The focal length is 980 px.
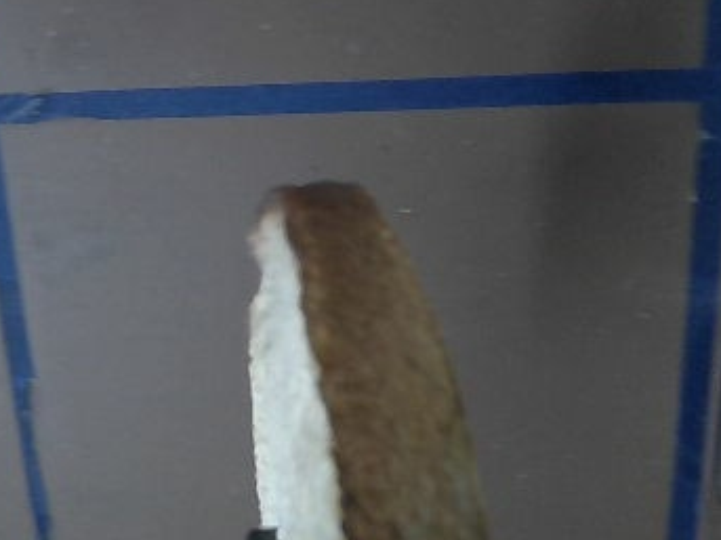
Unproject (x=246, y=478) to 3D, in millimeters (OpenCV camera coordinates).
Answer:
(-42, 78, 364)

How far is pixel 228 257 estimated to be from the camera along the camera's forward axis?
1.090 feet

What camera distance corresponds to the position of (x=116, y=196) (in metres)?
0.326

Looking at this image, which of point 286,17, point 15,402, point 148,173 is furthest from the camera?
point 15,402

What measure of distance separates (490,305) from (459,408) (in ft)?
0.697

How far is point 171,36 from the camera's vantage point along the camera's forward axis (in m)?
0.305

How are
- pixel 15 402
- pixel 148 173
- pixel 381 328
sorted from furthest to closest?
pixel 15 402 → pixel 148 173 → pixel 381 328

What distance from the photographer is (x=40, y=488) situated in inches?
14.61

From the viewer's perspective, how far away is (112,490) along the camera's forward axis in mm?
370

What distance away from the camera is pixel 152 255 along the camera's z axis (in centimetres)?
33.3

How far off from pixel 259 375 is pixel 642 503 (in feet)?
0.837

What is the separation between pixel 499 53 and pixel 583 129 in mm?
36

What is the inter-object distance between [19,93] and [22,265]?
62mm

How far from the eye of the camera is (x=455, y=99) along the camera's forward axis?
12.18 inches

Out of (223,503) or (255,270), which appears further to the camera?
(223,503)

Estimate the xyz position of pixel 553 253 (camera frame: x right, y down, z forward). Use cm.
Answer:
(6.2, -0.6, 32.7)

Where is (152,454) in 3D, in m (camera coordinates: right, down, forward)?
(-0.078, 0.070, 0.363)

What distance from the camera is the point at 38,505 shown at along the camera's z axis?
0.374 m

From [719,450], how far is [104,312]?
0.713ft

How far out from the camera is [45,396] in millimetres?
356

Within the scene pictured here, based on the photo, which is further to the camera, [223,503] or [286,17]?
[223,503]
